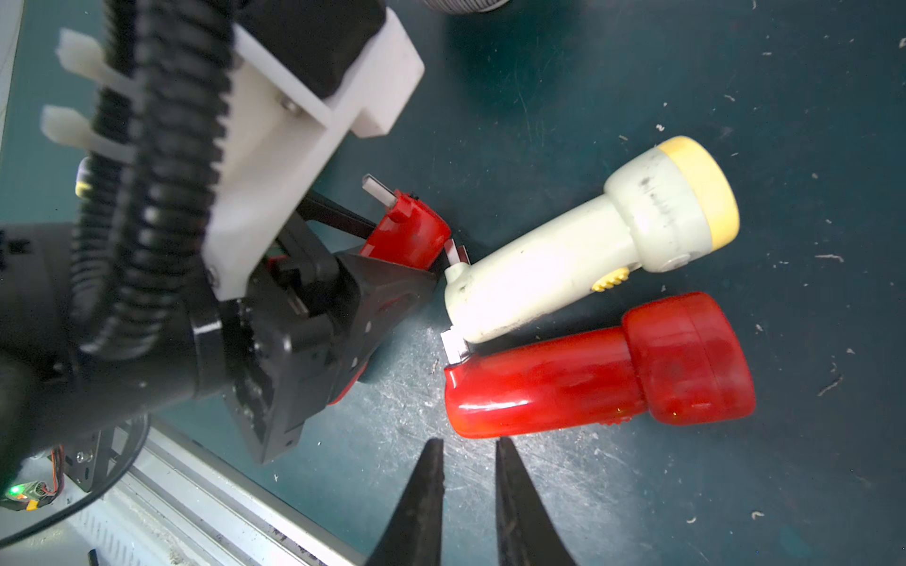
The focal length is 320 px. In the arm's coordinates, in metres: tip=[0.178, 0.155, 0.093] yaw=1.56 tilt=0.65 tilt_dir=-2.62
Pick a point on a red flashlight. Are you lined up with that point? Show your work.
Red flashlight: pixel (665, 366)
Spot straight below the gripper: (506, 407)
Offset right in the image ≈ 0.061 m
Offset up in the image ≈ 0.022 m
Image right, in the arm's axes = (cos(yaw), sin(yaw)) = (cos(1.56), sin(1.56)) = (0.011, 1.000)
Image up, in the arm's axes = (-sin(yaw), cos(yaw)) = (-1.000, 0.011)
Move = offset right * image right + offset up * image up = 0.061 * (0.011, 1.000) + 0.022 * (-1.000, 0.011) = (-0.021, 0.061) m
Target = tip + move = (0.178, 0.155) + (-0.021, 0.061) = (0.157, 0.216) m
Distance to move = sqrt((-0.021)^2 + 0.061^2) = 0.065 m
Lined up (within 0.02 m)? 0.065 >= 0.02, so no
